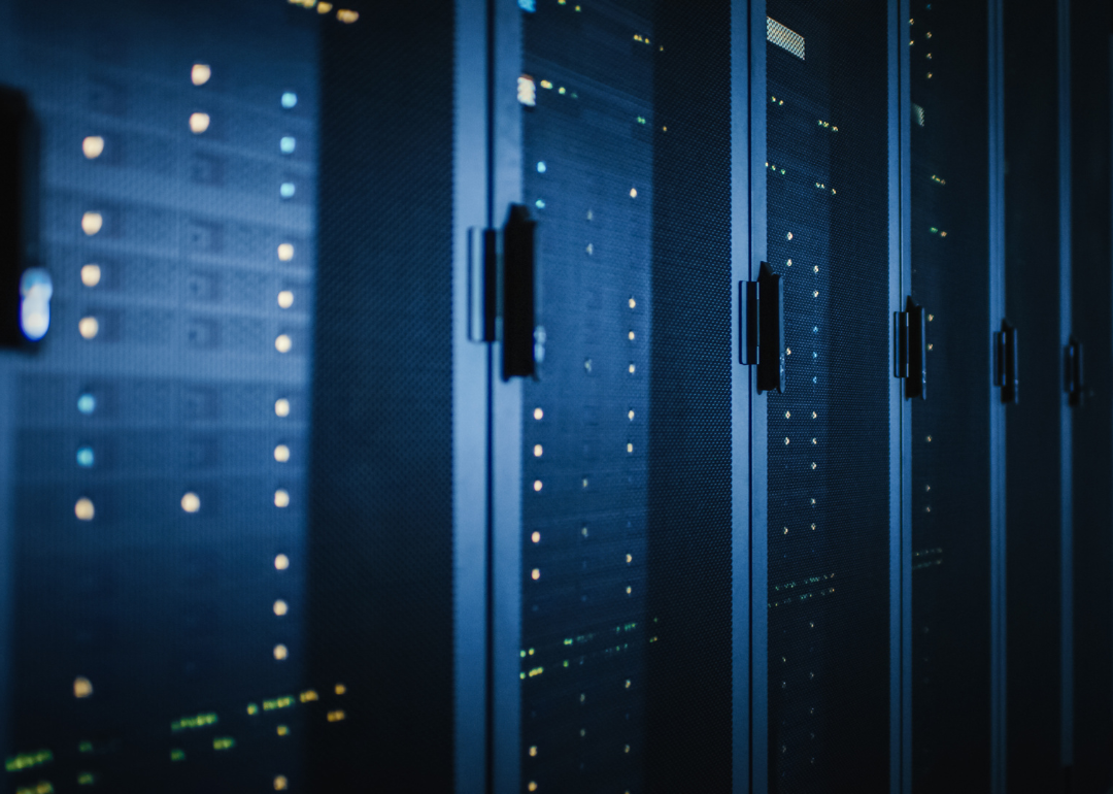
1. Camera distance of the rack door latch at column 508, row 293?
817mm
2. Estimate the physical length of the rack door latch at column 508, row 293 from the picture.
175mm
